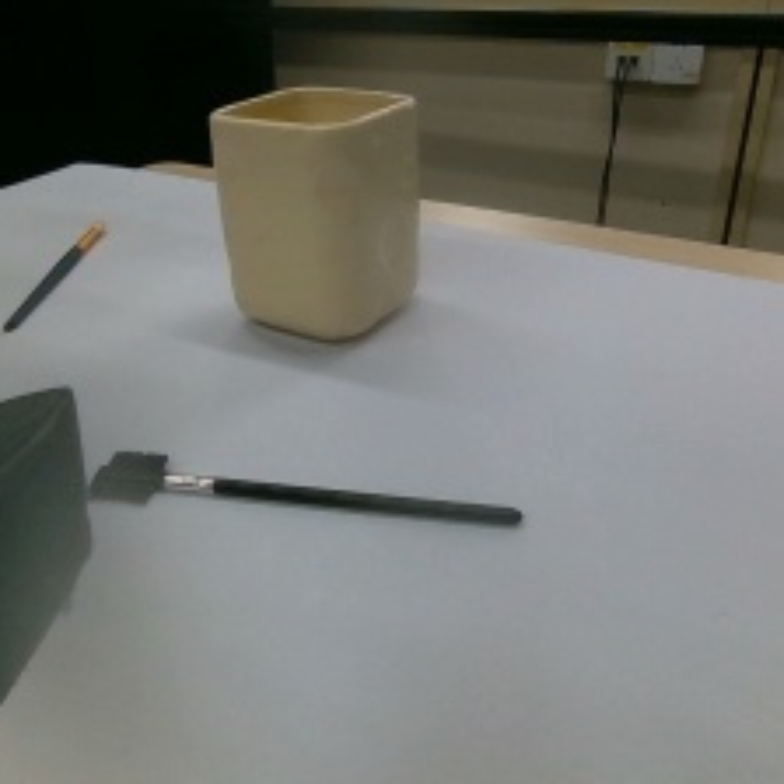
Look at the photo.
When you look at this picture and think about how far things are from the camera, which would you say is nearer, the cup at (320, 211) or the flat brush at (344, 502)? The flat brush
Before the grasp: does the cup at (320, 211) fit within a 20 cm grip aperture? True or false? True
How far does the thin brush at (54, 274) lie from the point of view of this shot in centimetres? 48 cm
